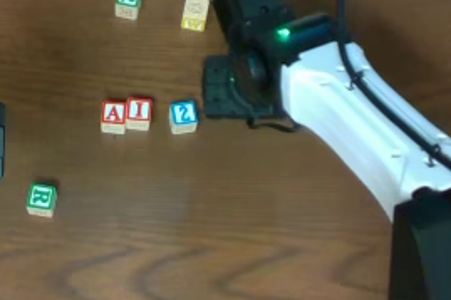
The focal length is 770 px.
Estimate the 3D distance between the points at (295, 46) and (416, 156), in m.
0.155
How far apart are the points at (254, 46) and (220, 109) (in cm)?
16.1
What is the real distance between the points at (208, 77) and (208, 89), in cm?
1.2
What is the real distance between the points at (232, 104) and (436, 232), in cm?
37.2
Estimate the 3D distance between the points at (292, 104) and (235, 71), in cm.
15.3
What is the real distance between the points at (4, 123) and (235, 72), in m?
0.247
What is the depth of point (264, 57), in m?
0.640
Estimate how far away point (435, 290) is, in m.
0.467
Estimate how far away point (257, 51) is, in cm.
65.0
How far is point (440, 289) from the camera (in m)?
0.467
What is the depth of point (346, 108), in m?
0.558
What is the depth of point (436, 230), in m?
0.459
